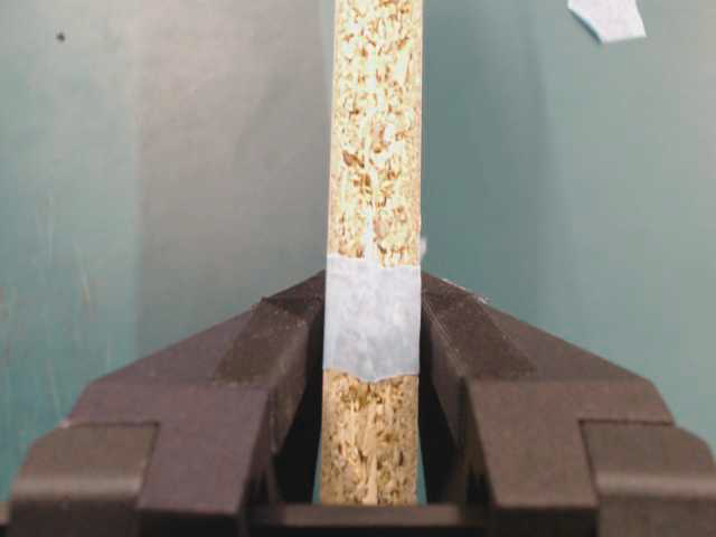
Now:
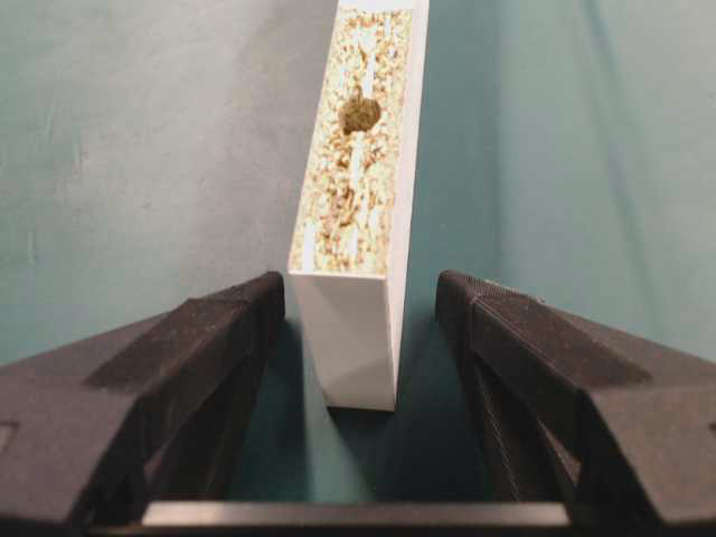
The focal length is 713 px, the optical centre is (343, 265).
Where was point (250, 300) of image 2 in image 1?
on the gripper
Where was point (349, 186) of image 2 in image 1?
moved
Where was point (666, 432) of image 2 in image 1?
on the gripper
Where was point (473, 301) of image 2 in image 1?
on the gripper
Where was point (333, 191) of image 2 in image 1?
moved
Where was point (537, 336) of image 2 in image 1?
on the gripper
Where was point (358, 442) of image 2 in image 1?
out of view
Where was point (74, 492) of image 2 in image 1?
on the gripper
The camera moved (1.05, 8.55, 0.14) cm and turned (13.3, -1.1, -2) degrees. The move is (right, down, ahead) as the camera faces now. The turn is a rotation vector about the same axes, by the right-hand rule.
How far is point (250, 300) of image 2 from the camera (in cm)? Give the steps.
In image 1: it moves with the camera, so can't triangulate
Depth by eye ≈ 12.5 cm
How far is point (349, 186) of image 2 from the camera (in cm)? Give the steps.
In image 1: it moved, so can't triangulate
Depth by eye ≈ 11.8 cm
